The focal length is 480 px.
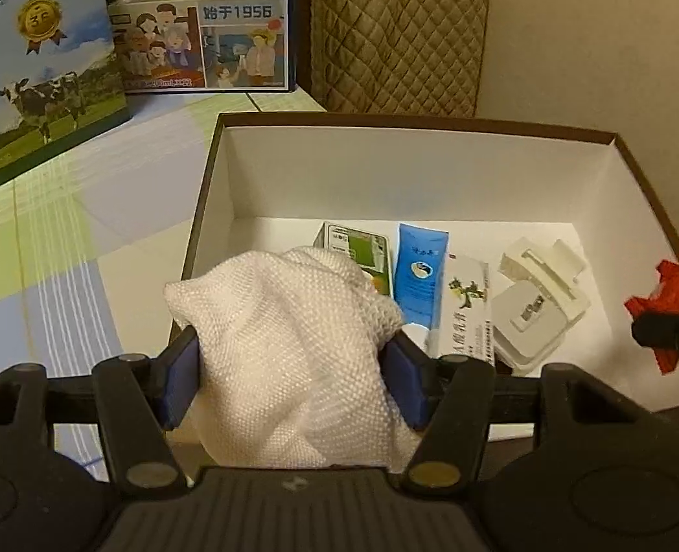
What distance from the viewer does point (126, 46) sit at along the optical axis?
0.478m

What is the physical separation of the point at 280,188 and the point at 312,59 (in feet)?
1.087

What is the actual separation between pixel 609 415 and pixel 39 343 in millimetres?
394

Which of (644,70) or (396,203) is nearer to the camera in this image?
(396,203)

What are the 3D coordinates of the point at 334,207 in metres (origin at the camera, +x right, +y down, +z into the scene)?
(-0.004, -0.060, 0.426)

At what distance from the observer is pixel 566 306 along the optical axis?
14.37 inches

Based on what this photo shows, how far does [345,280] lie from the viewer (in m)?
0.141

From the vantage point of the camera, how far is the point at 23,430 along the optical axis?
0.066m

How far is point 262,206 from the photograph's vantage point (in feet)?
1.379

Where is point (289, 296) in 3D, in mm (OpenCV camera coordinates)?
(-14, 6, 133)

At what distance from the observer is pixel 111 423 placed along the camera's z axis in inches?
2.91

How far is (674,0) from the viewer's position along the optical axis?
0.494 meters

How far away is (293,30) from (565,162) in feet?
1.058

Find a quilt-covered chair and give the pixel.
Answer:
(399, 8)

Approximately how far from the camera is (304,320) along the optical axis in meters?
0.129

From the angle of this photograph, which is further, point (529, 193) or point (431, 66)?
point (431, 66)

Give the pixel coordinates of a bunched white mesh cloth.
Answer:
(289, 339)

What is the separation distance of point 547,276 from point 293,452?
0.317 m

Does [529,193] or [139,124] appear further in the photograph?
[139,124]

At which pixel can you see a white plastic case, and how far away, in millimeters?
(535, 306), 358 millimeters
